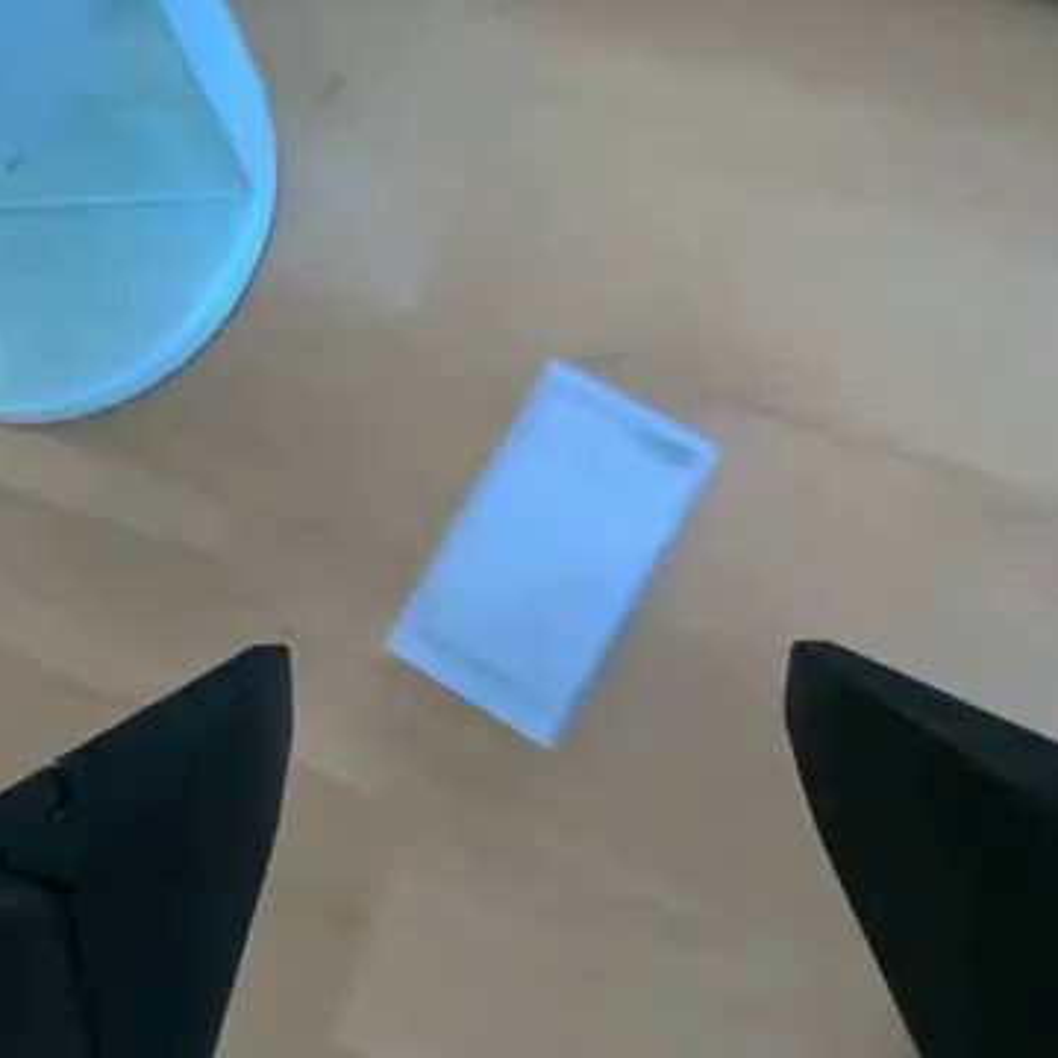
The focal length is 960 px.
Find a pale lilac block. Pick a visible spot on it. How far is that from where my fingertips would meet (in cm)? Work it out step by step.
Where the fingertips would meet: at (552, 688), depth ≈ 10.9 cm
Pale lilac block: at (551, 551), depth ≈ 17.3 cm
Ahead = object depth - fingertip depth = 17.3 - 10.9 = 6.4 cm
Right of the fingertips ≈ 0.6 cm
Down from the fingertips ≈ -1.4 cm
Distance = √(ahead² + right² + down²) = √(6.4² + 0.6² + (-1.4)²) = 6.6 cm
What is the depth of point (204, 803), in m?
0.079
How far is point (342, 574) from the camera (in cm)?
19.2
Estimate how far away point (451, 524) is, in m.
0.190
